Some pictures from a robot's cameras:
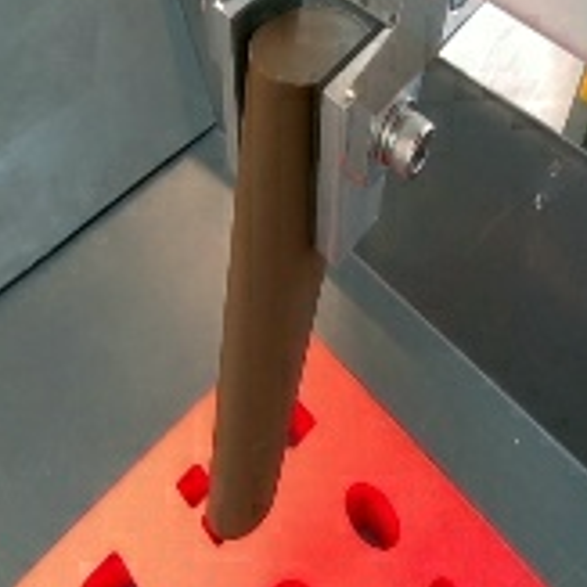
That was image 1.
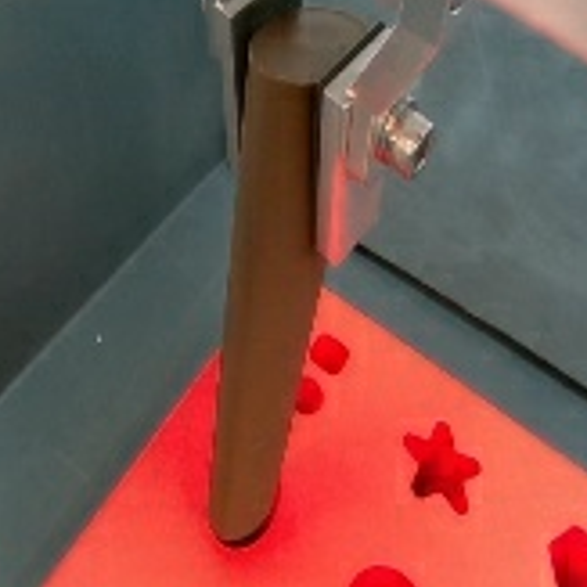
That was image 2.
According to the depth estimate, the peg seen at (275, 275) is 143 mm from the camera.
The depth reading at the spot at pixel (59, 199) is 321 mm.
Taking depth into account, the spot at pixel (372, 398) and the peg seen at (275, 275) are 154 mm apart.
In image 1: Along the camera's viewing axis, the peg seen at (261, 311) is 152 mm out.
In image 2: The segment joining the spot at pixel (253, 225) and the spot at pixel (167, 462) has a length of 141 mm.
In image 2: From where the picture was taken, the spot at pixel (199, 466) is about 251 mm away.
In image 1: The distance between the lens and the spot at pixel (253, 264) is 144 mm.
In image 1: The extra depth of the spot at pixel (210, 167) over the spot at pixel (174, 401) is 131 mm.
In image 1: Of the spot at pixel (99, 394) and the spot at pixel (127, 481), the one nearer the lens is the spot at pixel (127, 481).
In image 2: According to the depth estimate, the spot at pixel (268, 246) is 138 mm from the camera.
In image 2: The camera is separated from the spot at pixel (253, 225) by 136 mm.
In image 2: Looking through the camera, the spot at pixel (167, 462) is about 249 mm away.
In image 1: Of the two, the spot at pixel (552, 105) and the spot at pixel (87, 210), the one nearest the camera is the spot at pixel (552, 105).
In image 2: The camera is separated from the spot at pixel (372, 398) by 285 mm.
